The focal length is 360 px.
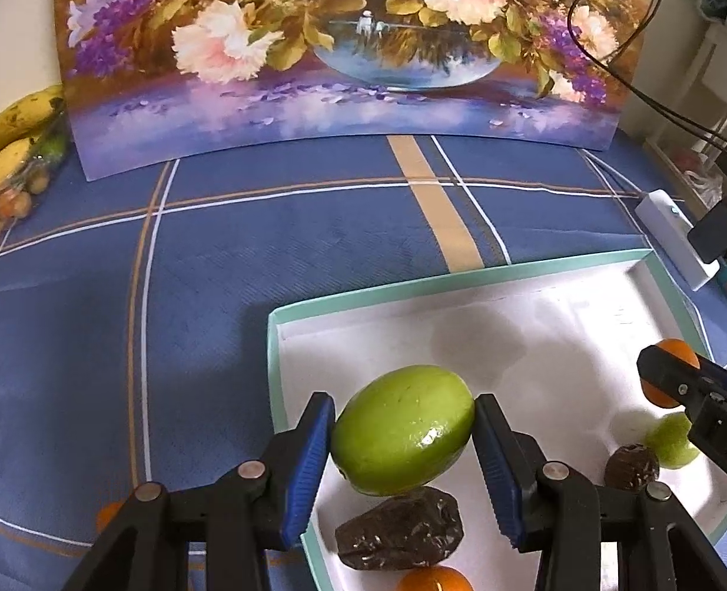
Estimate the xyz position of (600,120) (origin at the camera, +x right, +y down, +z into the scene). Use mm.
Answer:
(276, -213, 325)

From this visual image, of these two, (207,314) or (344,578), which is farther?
(207,314)

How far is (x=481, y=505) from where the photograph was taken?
0.154 metres

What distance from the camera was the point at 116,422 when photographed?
0.159m

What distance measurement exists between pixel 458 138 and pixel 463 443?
300 millimetres

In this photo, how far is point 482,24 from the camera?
23.8 cm

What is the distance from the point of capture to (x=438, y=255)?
0.749 ft

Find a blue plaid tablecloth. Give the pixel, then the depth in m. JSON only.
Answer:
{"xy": [215, 303], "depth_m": 0.202}

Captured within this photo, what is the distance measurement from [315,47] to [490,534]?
13.61 inches

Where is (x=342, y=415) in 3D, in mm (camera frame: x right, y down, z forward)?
(-7, 37, 107)

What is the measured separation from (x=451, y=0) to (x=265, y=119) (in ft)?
0.615

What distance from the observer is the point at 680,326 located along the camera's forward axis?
0.202 metres

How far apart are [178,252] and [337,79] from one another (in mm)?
184

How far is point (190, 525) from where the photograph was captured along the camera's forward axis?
6.5 cm

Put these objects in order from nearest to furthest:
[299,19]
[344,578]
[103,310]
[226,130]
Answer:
1. [344,578]
2. [103,310]
3. [299,19]
4. [226,130]

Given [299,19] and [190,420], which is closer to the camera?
[190,420]

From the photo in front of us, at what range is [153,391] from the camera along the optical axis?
17.1 centimetres

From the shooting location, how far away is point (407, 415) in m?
0.101
